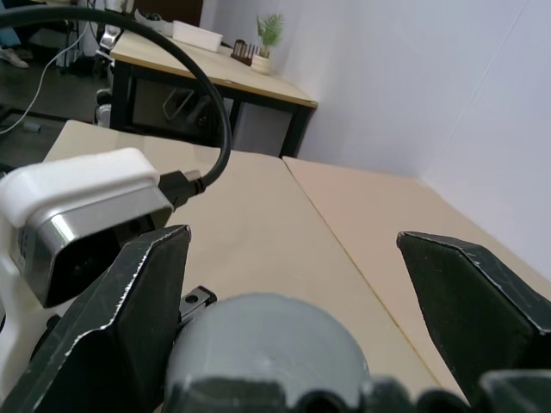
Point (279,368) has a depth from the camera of 2.7 in.
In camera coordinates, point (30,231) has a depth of 3.7 in.
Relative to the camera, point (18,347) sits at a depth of 4.8 in.
